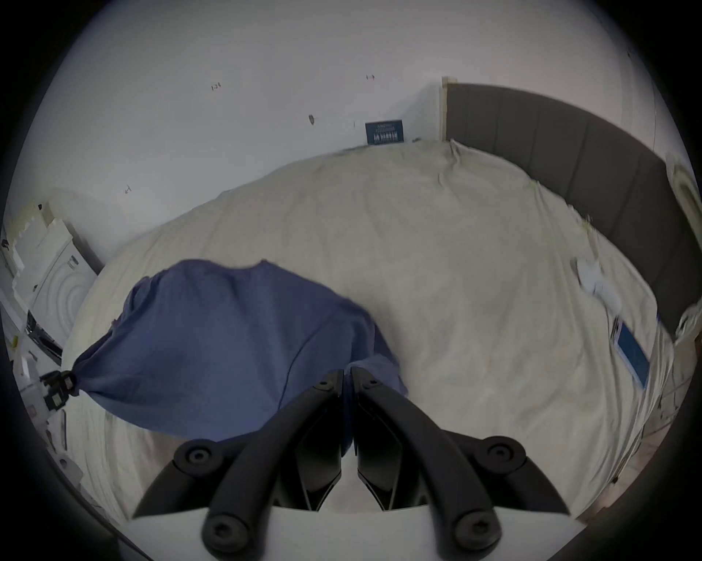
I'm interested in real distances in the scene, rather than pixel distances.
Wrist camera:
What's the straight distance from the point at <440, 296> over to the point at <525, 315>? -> 0.126 m.
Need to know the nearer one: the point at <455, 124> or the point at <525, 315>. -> The point at <525, 315>.
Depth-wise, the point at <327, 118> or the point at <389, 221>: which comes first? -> The point at <389, 221>.
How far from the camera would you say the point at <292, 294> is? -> 0.269 m.
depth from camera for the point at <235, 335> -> 0.238 m.
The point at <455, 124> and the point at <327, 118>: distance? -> 0.529 m.
